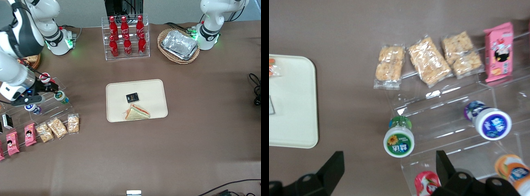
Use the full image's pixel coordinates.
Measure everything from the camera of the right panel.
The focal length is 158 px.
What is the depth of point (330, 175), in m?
0.112
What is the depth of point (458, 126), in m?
0.441
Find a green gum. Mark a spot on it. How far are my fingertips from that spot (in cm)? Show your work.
Where the fingertips would meet: at (391, 152), depth ≈ 15.5 cm
Green gum: at (400, 136), depth ≈ 27.6 cm
Forward = object depth - fingertip depth = 27.6 - 15.5 = 12.1 cm
Right of the fingertips ≈ 0.8 cm
Down from the fingertips ≈ 1.5 cm
Straight-line distance = sqrt(forward^2 + right^2 + down^2) = sqrt(12.1^2 + 0.8^2 + 1.5^2) = 12.2 cm
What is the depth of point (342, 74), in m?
0.426
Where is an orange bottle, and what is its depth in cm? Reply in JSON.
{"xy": [513, 172], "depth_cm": 26.1}
